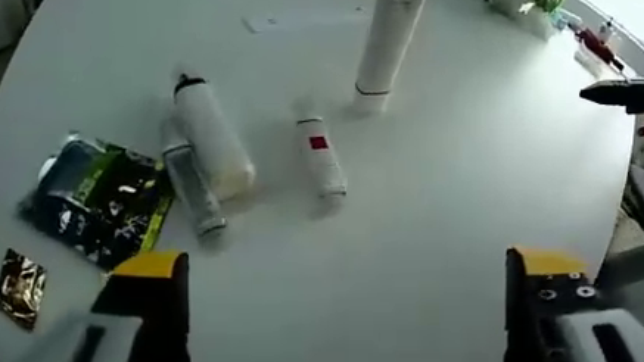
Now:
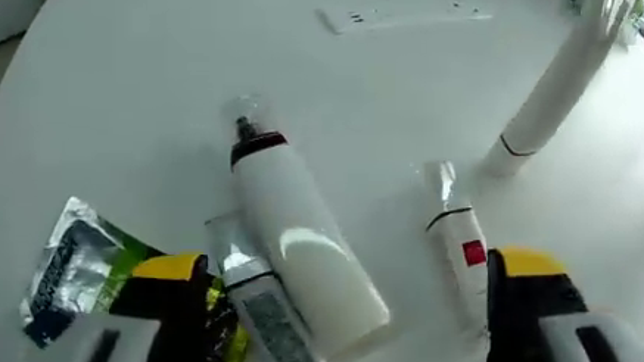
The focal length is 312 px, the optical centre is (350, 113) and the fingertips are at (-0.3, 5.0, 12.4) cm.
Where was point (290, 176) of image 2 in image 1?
[204, 98]
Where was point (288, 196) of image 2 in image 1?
[201, 108]
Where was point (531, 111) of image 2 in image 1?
[364, 56]
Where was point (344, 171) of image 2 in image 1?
[243, 108]
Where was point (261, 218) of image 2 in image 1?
[185, 120]
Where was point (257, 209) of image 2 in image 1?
[184, 115]
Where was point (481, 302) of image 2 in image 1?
[320, 173]
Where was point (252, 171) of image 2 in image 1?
[183, 97]
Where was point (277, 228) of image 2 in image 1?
[194, 124]
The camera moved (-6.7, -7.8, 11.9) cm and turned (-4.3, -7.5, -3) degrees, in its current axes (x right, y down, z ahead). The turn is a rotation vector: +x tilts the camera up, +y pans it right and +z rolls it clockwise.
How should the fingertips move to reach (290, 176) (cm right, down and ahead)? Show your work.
Match in image 1: (204, 98)
Lens distortion: small
Corrected for the turn = (204, 98) rotated by (4.3, 7.5, 3) degrees = (252, 69)
Parallax in y = 69 − 176 = -107 px
Pixels from centre = 69 − 113 = -44 px
Depth = (focal length × move down − pixels from centre × move ahead) / parallax = (312 × (-7.8) − (-44) × 11.9) / (-107) = (-2433.6 − (-523.6)) / (-107) = -1910 / (-107) = 17.9 cm
Right of the camera = (x − centre x) × depth / focal length = (290 − 350) × 17.9 / 312 = -3.4 cm
Down from the camera = (y − centre y) × depth / focal length = (176 − 113) × 17.9 / 312 = 3.6 cm
From the fingertips = (right, down, depth) − fingertips = (-3.4, 3.6, 17.9) − (-0.3, 5.0, 12.4) = (-3.1, -1.4, 5.5) cm
Between the fingers? no
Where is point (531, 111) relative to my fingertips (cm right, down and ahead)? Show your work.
Match in image 1: (364, 56)
Lens distortion: too large to triangulate
Estimated depth ≈ 19.5 cm
Right of the camera ≈ 12.9 cm
Down from the camera ≈ -0.2 cm
From the fingertips = (right, down, depth) − fingertips = (12.9, -0.2, 19.5) − (-0.3, 5.0, 12.4) = (13.2, -5.2, 7.1) cm
Between the fingers? no
